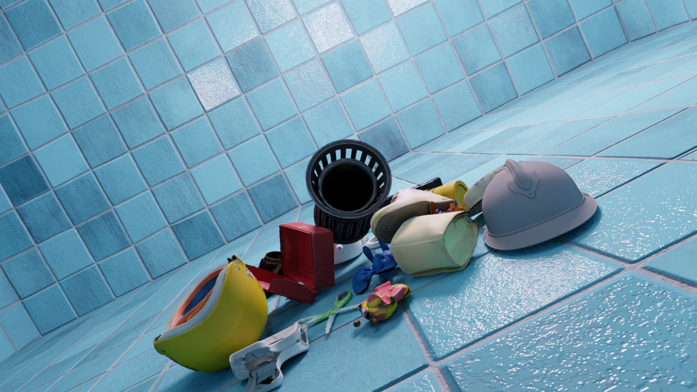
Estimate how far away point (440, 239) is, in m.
0.800
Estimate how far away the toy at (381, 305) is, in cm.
76.6
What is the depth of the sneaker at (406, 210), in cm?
97.3
